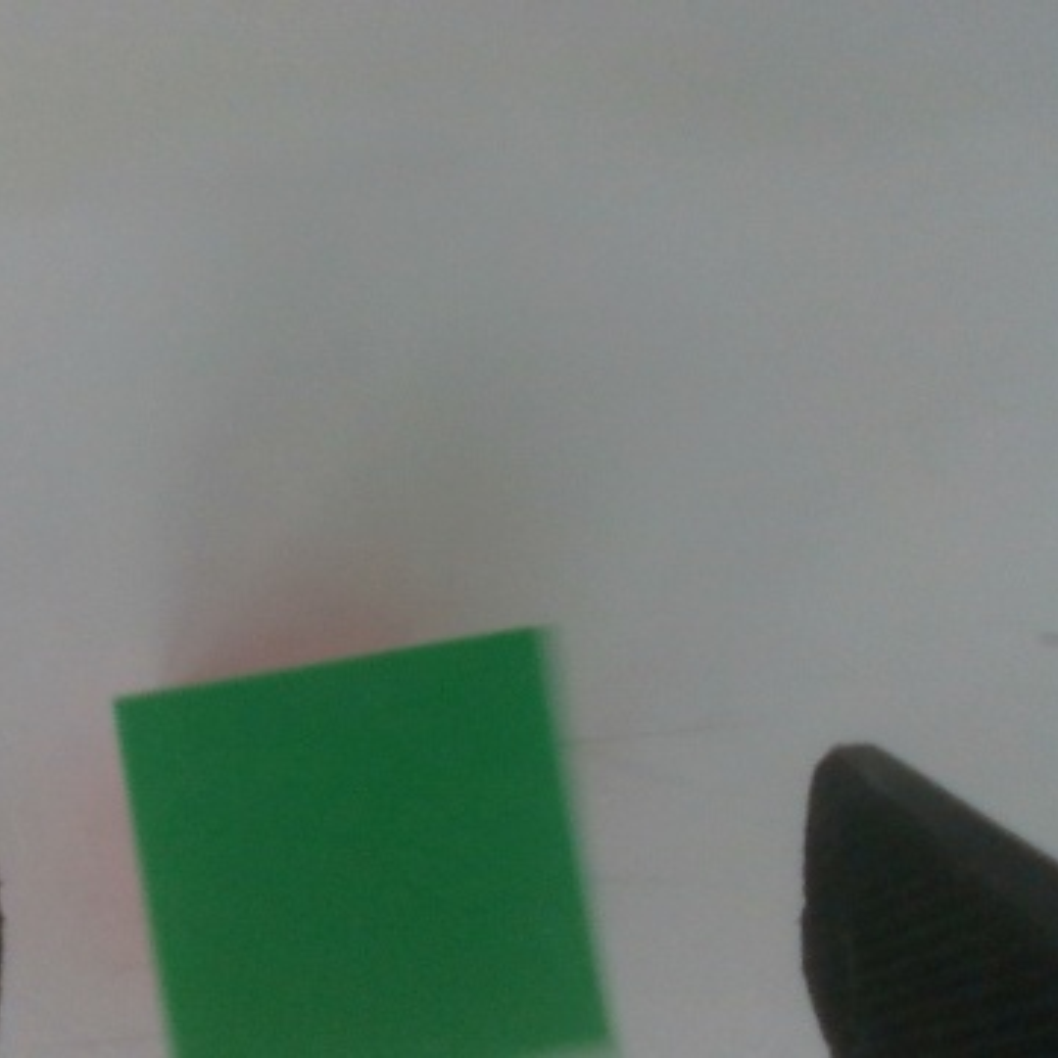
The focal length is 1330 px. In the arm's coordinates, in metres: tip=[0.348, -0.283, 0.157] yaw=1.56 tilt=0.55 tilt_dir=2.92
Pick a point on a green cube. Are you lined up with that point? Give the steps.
Green cube: pixel (357, 853)
Where the gripper would land: (397, 839)
Gap right in the image ≈ -0.005 m
Gap up in the image ≈ -0.001 m
Image right, in the arm's axes = (cos(yaw), sin(yaw)) = (cos(1.56), sin(1.56)) = (0.011, 1.000)
Image up, in the arm's axes = (-sin(yaw), cos(yaw)) = (-1.000, 0.011)
Move = gap right × image right + gap up × image up = -0.005 × (0.011, 1.000) + (-0.001) × (-1.000, 0.011) = (0.001, -0.005) m
Goal = tip + move = (0.348, -0.283) + (0.001, -0.005) = (0.349, -0.288) m
Length of the move = √(0.001² + (-0.005)²) = 0.005 m
Lined up (within 0.02 m)? 0.005 < 0.02, so yes
